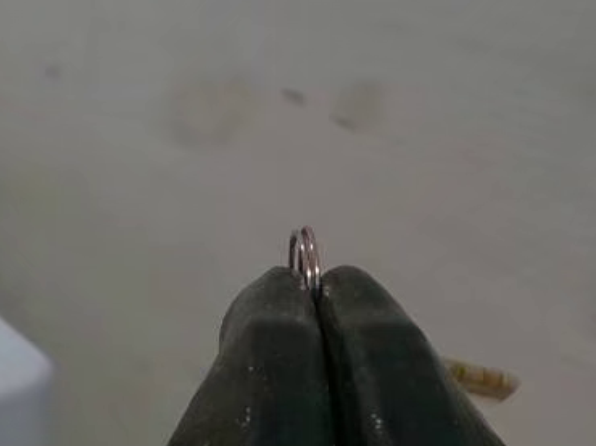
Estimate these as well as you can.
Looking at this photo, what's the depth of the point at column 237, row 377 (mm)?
approximately 67 mm
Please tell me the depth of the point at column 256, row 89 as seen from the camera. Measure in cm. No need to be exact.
approximately 35 cm
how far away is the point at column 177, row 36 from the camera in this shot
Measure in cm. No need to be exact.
approximately 38 cm
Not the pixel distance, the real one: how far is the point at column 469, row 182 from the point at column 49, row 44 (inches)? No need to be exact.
approximately 13 in
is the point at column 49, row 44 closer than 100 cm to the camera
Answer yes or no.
yes
